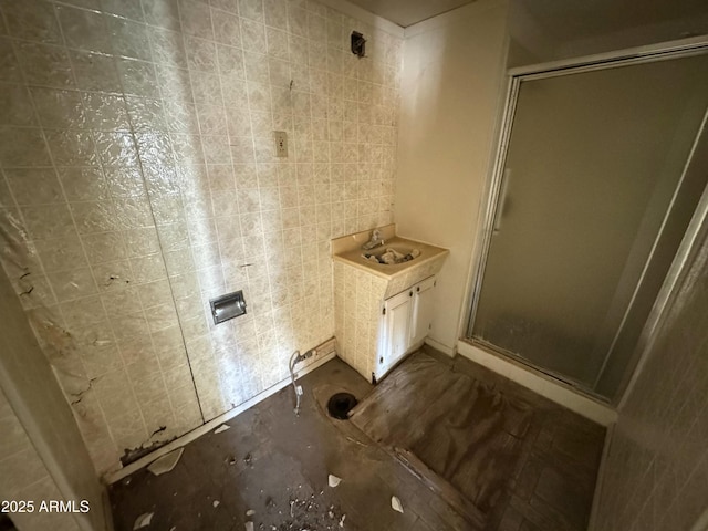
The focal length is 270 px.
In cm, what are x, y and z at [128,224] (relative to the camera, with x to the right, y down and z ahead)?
(-94, -17, 112)

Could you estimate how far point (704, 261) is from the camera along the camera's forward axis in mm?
1066

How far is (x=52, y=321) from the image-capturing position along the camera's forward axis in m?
1.04

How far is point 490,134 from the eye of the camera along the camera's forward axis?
5.33 feet

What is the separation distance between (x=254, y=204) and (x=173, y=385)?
1042 mm

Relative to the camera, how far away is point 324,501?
1234 millimetres

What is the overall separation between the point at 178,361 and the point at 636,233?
254cm

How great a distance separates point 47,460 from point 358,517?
1.14 metres

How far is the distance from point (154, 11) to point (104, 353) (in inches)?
55.0

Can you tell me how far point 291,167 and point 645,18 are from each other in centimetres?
222

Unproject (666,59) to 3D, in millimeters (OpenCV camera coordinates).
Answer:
(1484, -980, 1267)

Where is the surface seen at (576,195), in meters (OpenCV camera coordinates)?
(1.34, -0.42, 1.60)

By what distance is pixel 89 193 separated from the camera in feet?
3.34

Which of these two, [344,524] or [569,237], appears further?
[569,237]

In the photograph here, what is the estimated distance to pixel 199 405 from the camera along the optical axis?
1.52 meters

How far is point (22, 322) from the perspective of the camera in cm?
95

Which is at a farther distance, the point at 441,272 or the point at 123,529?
the point at 441,272

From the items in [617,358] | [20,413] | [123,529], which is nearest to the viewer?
[20,413]

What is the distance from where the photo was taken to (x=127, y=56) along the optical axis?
991 mm

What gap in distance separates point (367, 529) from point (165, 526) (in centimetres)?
88

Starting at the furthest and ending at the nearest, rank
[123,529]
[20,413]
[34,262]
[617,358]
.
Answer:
1. [617,358]
2. [123,529]
3. [34,262]
4. [20,413]

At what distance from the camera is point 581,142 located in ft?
5.08

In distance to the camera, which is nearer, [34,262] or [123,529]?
[34,262]
